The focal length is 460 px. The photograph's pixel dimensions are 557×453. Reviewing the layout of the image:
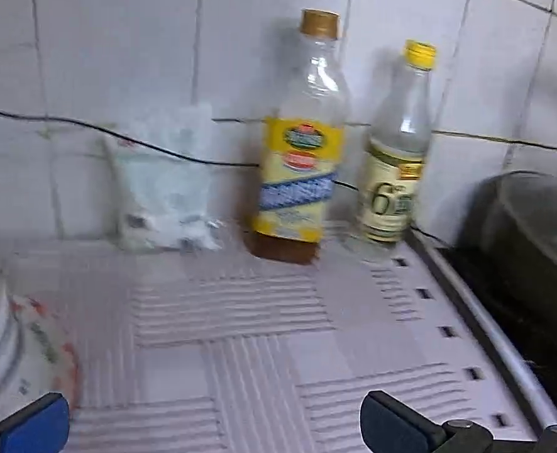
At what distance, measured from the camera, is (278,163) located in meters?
0.464

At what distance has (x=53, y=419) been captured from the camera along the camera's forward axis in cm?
10.5

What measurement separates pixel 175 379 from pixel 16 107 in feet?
1.019

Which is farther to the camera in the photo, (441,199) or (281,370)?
(441,199)

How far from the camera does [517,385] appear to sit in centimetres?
41.3

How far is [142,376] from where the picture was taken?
1.160 ft

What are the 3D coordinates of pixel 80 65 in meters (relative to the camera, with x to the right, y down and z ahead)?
(-0.186, -0.163, 0.420)

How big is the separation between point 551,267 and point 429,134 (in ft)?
0.626

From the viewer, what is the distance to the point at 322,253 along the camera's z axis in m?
0.533

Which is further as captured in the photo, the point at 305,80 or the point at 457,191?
the point at 457,191

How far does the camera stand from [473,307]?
49.2 cm

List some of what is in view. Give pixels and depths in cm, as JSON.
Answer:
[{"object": "white bag", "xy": [167, 184], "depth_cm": 46.2}]

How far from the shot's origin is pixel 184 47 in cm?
44.4

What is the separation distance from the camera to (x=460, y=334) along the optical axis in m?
0.457

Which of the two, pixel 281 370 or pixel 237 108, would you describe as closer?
pixel 281 370

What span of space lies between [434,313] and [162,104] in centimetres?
35.3

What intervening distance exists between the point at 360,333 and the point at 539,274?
216mm

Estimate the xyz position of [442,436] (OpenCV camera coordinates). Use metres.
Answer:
(0.036, 0.042, 0.089)
